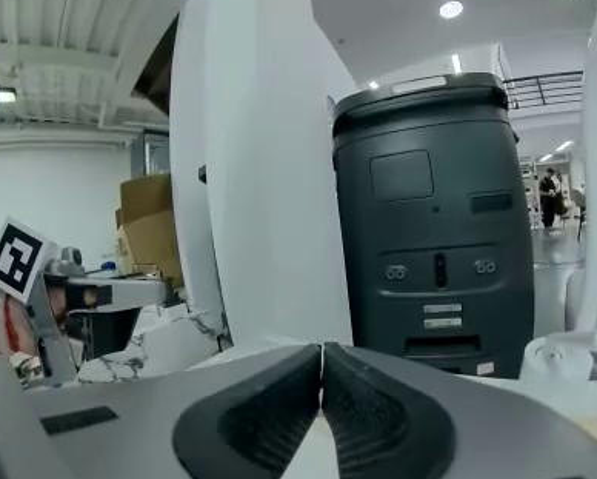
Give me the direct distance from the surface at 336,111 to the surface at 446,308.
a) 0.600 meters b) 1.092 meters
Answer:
a
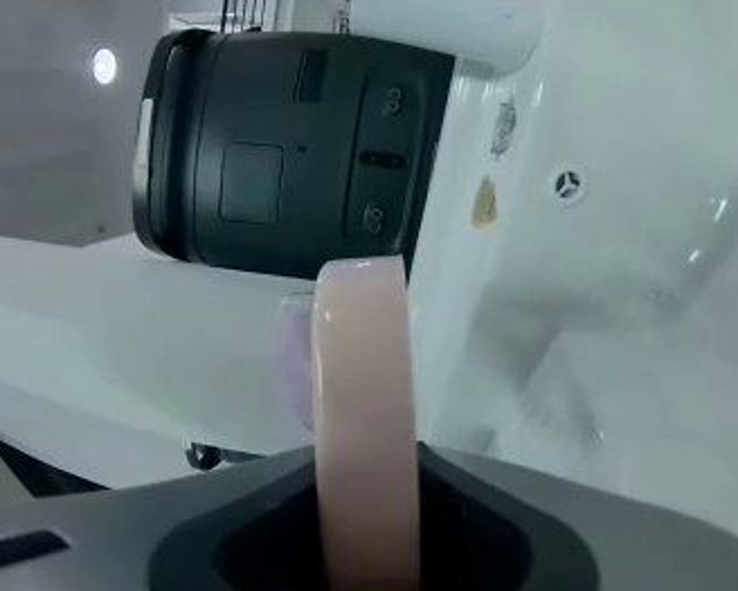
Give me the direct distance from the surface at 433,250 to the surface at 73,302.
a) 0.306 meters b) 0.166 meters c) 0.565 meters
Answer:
c
